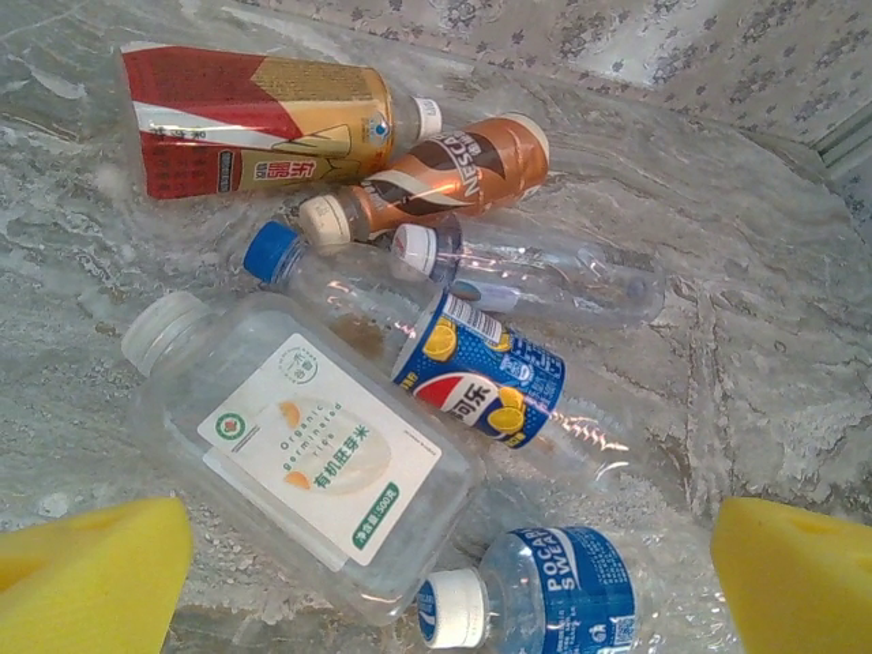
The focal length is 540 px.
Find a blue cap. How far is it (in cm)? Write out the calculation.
Pixel: (270, 244)
Opposite edges: (254, 275), (282, 225)
Apparent size = sqrt((282 - 254)^2 + (275 - 225)^2) = 57 px
Real size: about 2.9 cm
Distance from the camera = focal length * real size / apparent size = 540 * 2.9 / 57 = 27.5 cm
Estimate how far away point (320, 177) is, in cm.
31.9
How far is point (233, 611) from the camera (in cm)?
23.1
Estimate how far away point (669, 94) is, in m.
0.572
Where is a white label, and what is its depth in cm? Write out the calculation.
Pixel: (309, 435)
Opposite edges: (238, 388), (397, 519)
Apparent size = sqrt((397 - 238)^2 + (519 - 388)^2) = 206 px
Real size: about 8.6 cm
Distance from the camera = focal length * real size / apparent size = 540 * 8.6 / 206 = 22.5 cm
